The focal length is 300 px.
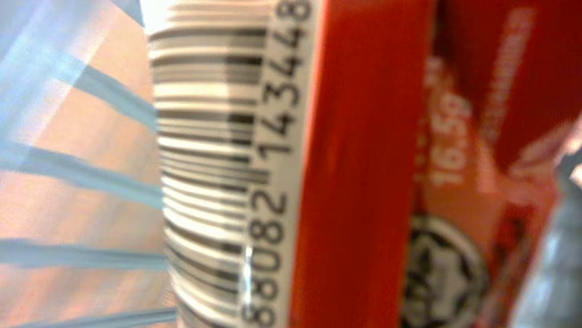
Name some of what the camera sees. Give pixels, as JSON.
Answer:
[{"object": "wire basket", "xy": [74, 173]}, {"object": "red pack", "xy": [364, 164]}]

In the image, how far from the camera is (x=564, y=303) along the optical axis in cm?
19.6
